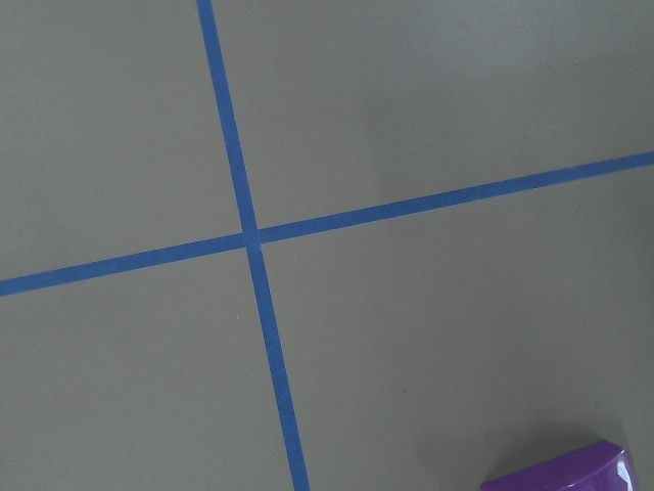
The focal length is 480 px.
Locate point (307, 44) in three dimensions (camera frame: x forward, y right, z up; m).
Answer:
(0.330, -0.014, 0.142)

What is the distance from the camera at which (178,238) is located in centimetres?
31.0

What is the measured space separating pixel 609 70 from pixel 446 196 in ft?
0.52

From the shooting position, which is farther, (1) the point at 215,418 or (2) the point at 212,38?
(2) the point at 212,38

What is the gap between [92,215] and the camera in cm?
30.7

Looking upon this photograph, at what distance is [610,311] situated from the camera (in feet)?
1.09

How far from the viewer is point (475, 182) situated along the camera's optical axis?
0.33 metres

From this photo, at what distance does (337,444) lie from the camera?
12.07 inches

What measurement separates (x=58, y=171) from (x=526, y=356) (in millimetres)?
334

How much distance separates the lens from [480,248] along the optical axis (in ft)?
1.07

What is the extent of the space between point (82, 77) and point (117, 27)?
1.64 inches

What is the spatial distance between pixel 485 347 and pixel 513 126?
0.16 metres

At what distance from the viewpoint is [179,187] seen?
1.028ft

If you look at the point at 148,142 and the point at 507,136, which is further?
the point at 507,136

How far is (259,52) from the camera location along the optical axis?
0.33m

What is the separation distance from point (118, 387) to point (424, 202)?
9.18 inches

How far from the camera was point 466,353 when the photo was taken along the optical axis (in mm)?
320

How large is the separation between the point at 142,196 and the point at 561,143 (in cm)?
29.3

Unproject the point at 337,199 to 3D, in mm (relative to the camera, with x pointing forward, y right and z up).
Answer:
(322, 7, 33)

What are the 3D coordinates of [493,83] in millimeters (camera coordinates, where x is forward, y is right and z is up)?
(340, 118, 118)

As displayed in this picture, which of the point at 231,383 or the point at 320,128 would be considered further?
the point at 320,128
